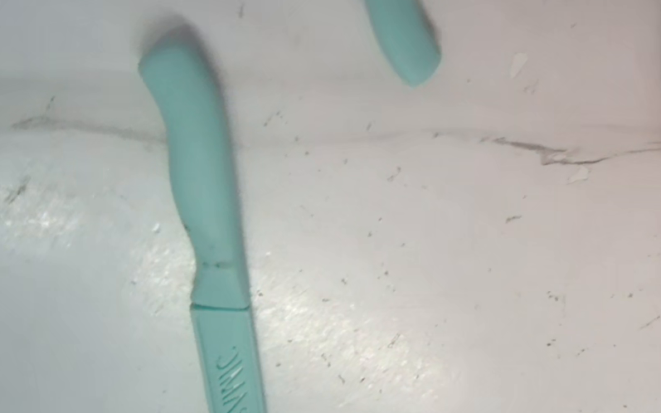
viewer distance to the point at (446, 182) ... 0.217 metres
lens-to-point at (195, 128) distance ... 0.200 metres
the point at (242, 36) depth value ... 0.193 metres
